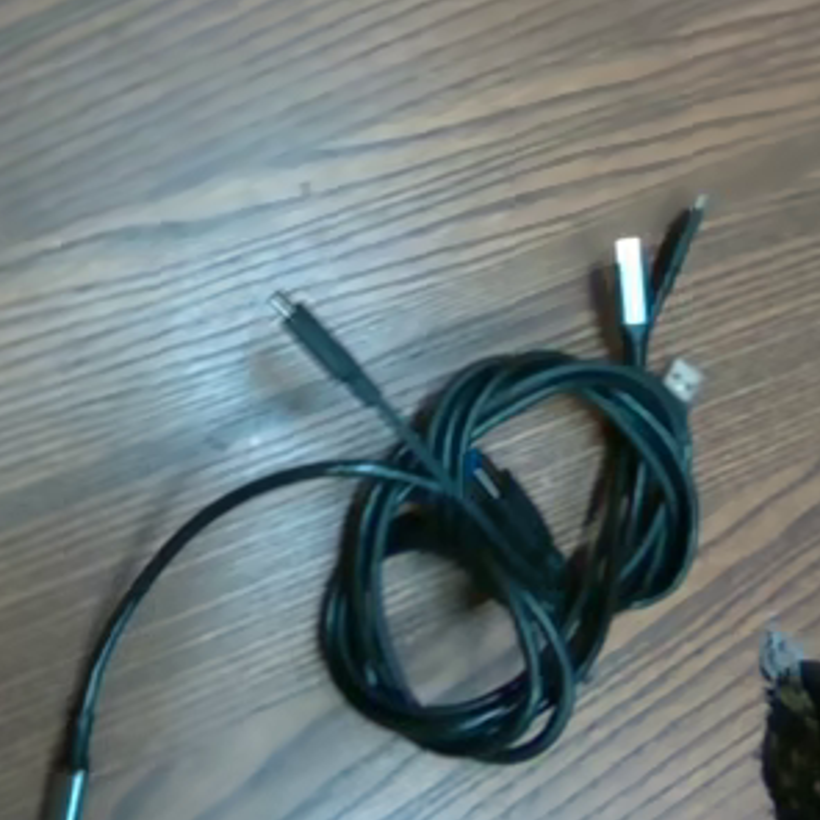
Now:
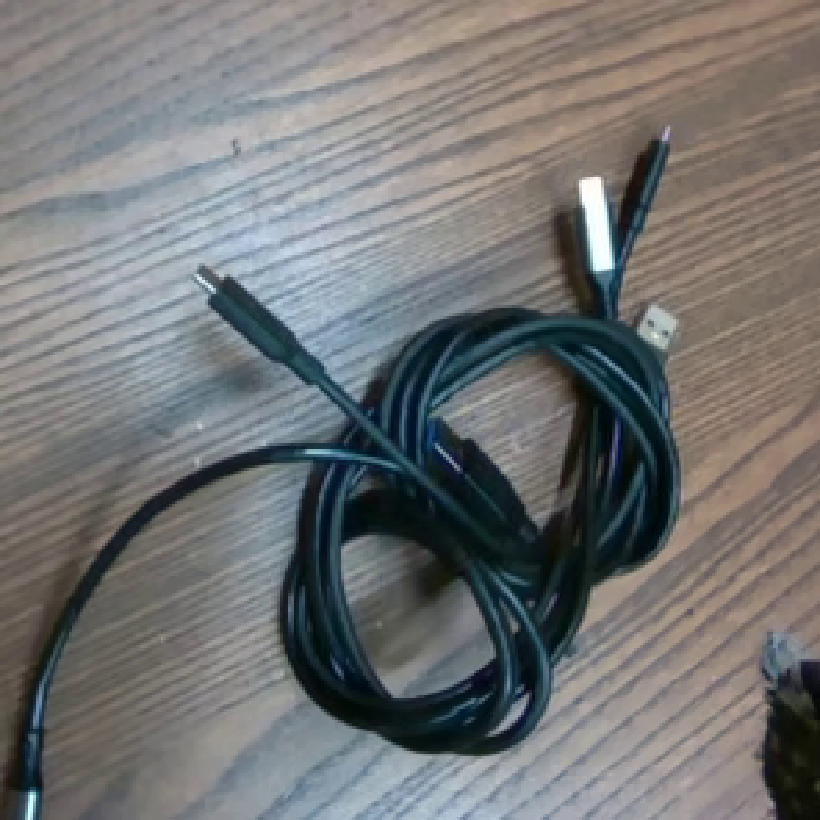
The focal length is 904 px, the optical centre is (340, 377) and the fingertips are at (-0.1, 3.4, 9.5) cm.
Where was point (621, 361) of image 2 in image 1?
[650, 407]
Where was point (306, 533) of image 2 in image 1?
[350, 546]
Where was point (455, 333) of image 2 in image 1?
[497, 371]
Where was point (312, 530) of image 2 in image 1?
[356, 542]
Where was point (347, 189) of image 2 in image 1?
[404, 234]
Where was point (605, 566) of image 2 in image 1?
[625, 597]
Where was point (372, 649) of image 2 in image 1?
[404, 660]
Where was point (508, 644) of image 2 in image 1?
[536, 659]
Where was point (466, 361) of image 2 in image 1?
[506, 397]
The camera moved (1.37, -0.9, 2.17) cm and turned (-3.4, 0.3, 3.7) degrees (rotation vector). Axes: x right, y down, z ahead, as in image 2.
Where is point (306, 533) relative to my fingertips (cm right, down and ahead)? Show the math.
Match in image 1: (350, 546)
Lens distortion: small
Corrected for the turn = (350, 546) rotated by (3.4, -0.3, -3.7) degrees = (354, 490)
Parallax in x = 354 - 306 = 48 px
Pixels from centre = 354 - 340 = 14 px
Depth = (focal length * move right - pixels from centre * move ahead) / parallax = (904 * 1.37 - 14 * 2.17) / 48 = (1238.48 - 30.38) / 48 = 1208.1 / 48 = 25.2 cm
Right of the camera = (x - centre x) * depth / focal length = (306 - 340) * 25.2 / 904 = -0.9 cm
Down from the camera = (y - centre y) * depth / focal length = (533 - 377) * 25.2 / 904 = 4.3 cm
From the fingertips = (right, down, depth) - fingertips = (-0.9, 4.3, 25.2) - (-0.1, 3.4, 9.5) = (-0.8, 0.9, 15.7) cm
Between the fingers? no
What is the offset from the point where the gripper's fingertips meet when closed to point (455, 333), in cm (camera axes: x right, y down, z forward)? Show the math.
Match in image 1: (497, 371)
Lens distortion: small
Corrected for the turn = (497, 371) rotated by (3.4, -0.3, -3.7) degrees = (490, 307)
Parallax in x = 490 - 455 = 35 px
Pixels from centre = 490 - 340 = 150 px
Depth = (focal length * move right - pixels from centre * move ahead) / parallax = (904 * 1.37 - 150 * 2.17) / 35 = (1238.48 - 325.5) / 35 = 912.98 / 35 = 26.1 cm
Right of the camera = (x - centre x) * depth / focal length = (455 - 340) * 26.1 / 904 = 3.3 cm
Down from the camera = (y - centre y) * depth / focal length = (333 - 377) * 26.1 / 904 = -1.3 cm
From the fingertips = (right, down, depth) - fingertips = (3.3, -1.3, 26.1) - (-0.1, 3.4, 9.5) = (3.4, -4.7, 16.6) cm
Between the fingers? no
